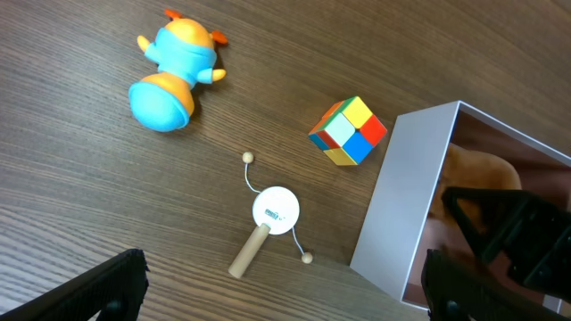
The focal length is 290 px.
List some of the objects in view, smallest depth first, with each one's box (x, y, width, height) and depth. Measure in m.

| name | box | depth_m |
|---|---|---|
| blue and orange toy | [128, 9, 100, 123] | 0.248 |
| colorful puzzle cube | [309, 96, 78, 70] | 0.281 |
| white box | [351, 101, 220, 208] | 0.283 |

